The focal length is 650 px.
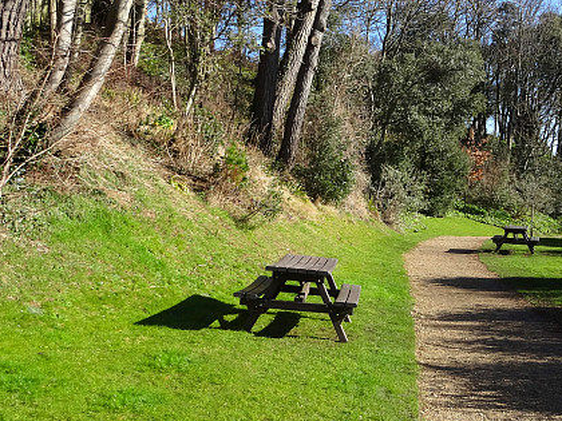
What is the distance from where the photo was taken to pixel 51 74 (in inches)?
305

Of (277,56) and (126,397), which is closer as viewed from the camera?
(126,397)

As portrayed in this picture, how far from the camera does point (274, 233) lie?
12.1 m

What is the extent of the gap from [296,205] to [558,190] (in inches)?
983

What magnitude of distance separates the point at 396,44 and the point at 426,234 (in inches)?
457

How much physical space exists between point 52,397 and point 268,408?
1580mm

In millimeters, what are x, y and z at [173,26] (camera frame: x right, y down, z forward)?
(-2073, -3562, 12385)

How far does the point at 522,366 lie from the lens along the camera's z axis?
7224mm

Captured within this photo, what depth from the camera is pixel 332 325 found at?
26.7 feet

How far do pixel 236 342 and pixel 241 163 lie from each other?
224 inches

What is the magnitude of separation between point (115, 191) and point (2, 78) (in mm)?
2208

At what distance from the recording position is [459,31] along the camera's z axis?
3617 centimetres

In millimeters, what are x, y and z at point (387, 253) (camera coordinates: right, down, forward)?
(2477, 973, 15159)

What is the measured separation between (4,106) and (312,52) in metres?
8.93

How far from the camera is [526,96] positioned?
1567 inches

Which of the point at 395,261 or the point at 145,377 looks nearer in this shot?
the point at 145,377

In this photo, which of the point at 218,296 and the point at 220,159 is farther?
the point at 220,159

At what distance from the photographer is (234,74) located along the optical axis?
1548 cm

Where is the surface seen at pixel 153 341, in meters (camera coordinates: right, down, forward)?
(-1.19, 1.22, 6.42)

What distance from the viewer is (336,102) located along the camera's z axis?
18.3 m

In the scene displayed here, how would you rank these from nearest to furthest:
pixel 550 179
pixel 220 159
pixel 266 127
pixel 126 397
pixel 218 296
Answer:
pixel 126 397 → pixel 218 296 → pixel 220 159 → pixel 266 127 → pixel 550 179

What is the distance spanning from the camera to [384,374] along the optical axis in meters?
6.54

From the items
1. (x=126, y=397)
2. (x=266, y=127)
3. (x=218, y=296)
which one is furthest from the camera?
(x=266, y=127)
